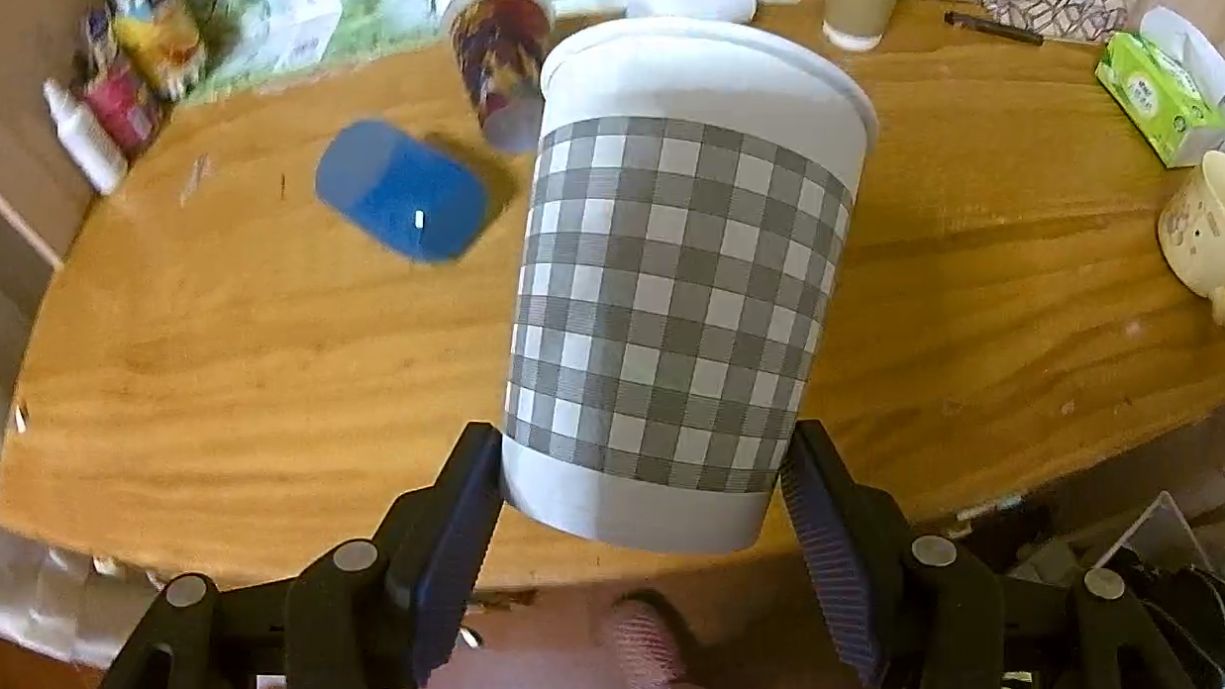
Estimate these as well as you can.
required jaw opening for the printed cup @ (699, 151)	54 mm
